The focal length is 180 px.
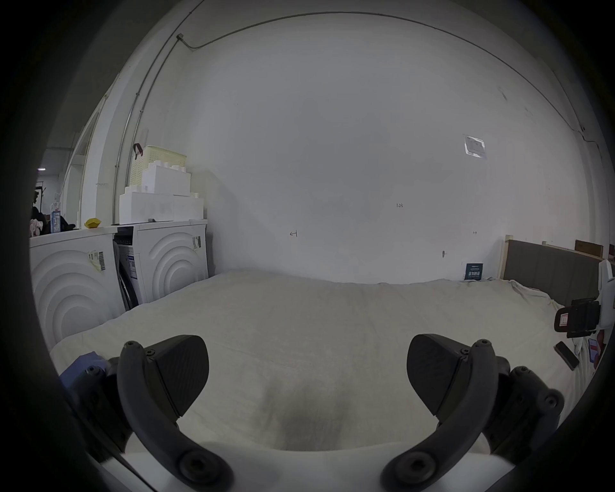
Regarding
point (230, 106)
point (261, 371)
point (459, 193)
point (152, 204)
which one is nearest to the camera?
point (261, 371)

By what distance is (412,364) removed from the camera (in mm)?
74

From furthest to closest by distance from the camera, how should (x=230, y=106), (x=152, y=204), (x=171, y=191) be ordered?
(x=230, y=106) > (x=171, y=191) > (x=152, y=204)

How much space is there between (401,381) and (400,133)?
49.99 inches

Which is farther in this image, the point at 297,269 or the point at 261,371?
the point at 297,269

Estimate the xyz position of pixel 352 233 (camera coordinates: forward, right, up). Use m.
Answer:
(1.069, 0.268, 0.083)

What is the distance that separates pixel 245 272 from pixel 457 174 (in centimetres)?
155.6

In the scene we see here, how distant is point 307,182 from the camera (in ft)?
3.53

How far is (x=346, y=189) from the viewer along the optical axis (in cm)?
104.3

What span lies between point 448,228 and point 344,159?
2.661 feet

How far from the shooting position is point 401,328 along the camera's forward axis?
510 mm

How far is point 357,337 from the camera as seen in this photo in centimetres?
48.5

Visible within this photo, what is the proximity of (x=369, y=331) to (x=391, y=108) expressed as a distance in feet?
4.31

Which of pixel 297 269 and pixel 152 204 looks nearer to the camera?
pixel 152 204

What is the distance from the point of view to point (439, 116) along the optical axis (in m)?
0.84

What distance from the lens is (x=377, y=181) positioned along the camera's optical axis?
3.290 ft

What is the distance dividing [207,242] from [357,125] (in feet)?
4.43

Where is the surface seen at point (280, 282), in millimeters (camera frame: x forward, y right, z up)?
(967, -147, -197)

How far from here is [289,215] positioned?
44.28 inches

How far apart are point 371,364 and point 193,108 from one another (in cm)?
212.8

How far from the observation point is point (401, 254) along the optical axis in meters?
1.03

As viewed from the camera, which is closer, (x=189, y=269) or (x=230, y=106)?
(x=189, y=269)

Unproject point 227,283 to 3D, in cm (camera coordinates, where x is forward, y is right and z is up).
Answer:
(88.4, -42.3, -19.5)
